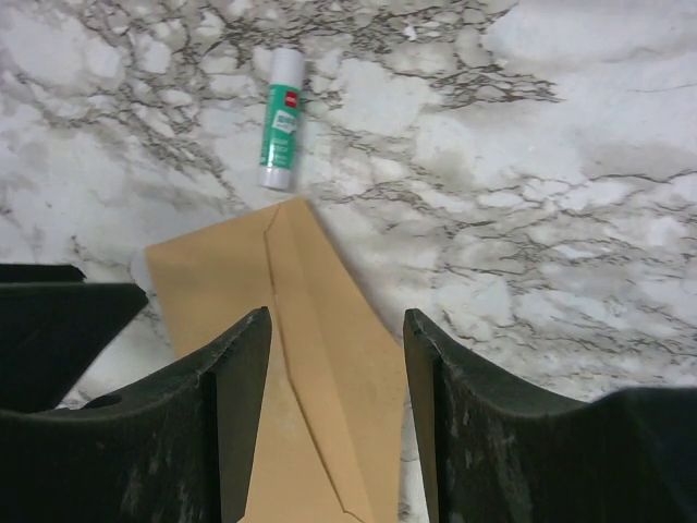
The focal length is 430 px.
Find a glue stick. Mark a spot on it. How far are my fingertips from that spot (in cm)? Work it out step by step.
Where the fingertips would meet: at (335, 320), depth ~ 14.9 cm
Glue stick: at (286, 62), depth ~ 25.4 cm
Ahead = object depth - fingertip depth = 25.4 - 14.9 = 10.5 cm
Right of the fingertips ~ -3.3 cm
Down from the fingertips ~ -14.0 cm
Distance = sqrt(ahead**2 + right**2 + down**2) = sqrt(10.5**2 + (-3.3)**2 + (-14.0)**2) = 17.8 cm
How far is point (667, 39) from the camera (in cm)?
21.7
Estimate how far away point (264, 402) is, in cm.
28.6
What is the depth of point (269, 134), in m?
0.25
